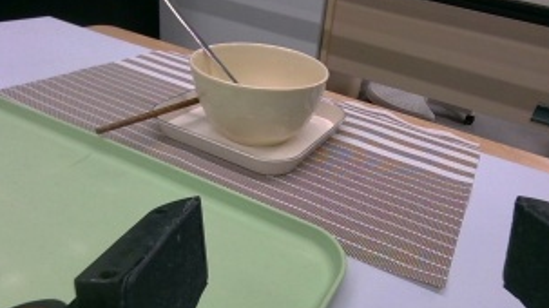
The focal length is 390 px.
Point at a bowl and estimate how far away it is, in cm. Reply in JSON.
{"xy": [260, 107], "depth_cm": 31.2}
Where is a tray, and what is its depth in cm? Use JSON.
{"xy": [46, 189], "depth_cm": 26.6}
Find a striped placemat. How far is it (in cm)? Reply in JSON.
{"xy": [379, 187], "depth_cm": 33.7}
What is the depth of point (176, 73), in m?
0.488
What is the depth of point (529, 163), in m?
0.466
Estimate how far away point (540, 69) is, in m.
1.227
